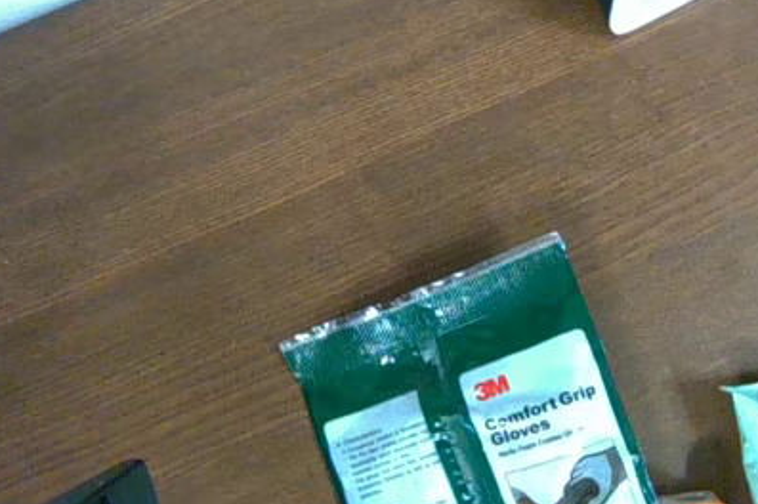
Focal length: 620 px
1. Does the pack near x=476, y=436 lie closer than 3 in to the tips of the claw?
no
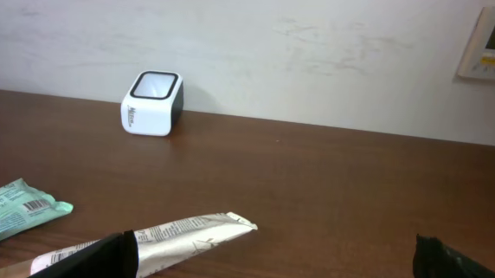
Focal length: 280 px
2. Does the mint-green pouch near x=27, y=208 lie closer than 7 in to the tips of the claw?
no
